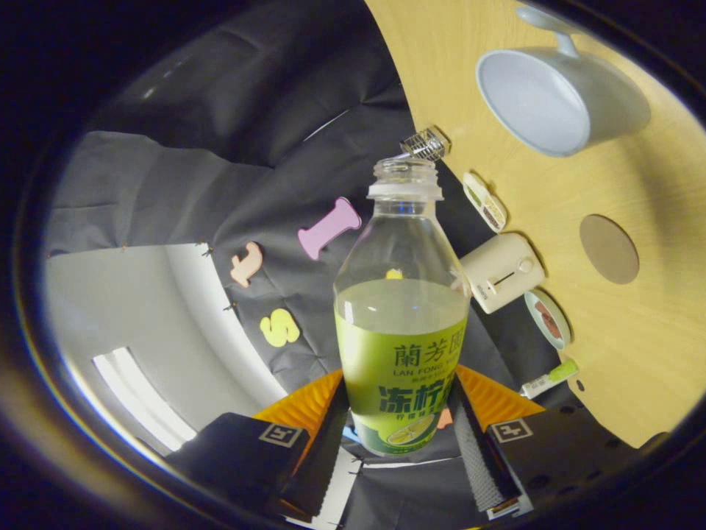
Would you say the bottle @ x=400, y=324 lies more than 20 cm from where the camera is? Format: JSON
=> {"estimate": false}
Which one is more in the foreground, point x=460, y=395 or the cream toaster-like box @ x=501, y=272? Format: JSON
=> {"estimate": "point x=460, y=395"}
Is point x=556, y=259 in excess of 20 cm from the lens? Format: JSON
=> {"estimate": true}
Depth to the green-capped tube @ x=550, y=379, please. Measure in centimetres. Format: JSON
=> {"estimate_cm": 37.5}
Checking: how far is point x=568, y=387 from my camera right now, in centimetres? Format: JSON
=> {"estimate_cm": 47.9}
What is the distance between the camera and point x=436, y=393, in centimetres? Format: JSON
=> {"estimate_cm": 8.9}
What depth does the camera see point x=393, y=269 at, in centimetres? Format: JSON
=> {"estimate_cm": 8.4}
